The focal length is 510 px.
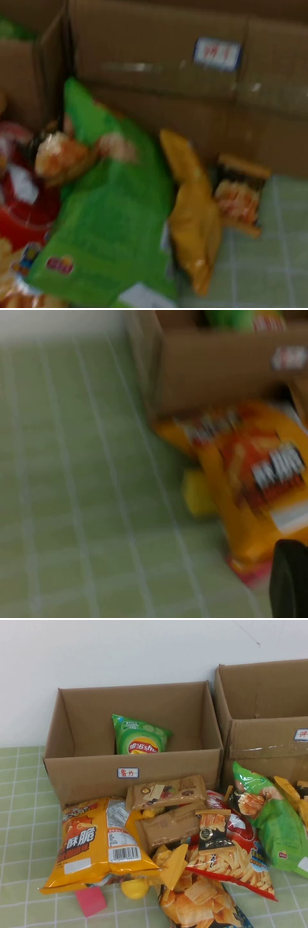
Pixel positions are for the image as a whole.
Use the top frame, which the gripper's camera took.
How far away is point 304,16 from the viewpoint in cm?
59.7

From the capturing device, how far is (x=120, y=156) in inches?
16.05

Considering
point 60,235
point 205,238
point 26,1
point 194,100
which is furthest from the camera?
point 26,1

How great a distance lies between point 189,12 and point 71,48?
117 mm

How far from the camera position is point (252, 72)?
45.0 cm

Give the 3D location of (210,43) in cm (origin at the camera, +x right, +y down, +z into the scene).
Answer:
(4.7, -9.3, 43.2)

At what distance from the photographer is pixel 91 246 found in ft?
1.16

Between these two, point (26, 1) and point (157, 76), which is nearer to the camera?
point (157, 76)

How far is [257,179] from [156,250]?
7.28 inches

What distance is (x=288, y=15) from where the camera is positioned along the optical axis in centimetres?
59.9

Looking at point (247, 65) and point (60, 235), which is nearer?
point (60, 235)

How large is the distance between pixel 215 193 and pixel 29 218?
19.9cm

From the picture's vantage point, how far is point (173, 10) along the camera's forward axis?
421 mm

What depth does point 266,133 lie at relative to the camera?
51.0 cm

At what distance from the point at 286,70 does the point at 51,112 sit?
0.22 meters

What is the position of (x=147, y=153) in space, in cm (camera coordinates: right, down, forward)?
(-0.6, 0.0, 45.1)

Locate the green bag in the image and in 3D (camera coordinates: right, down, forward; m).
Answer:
(111, 221), at (-0.031, 0.049, 0.372)

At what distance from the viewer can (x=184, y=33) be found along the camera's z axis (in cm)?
42.9
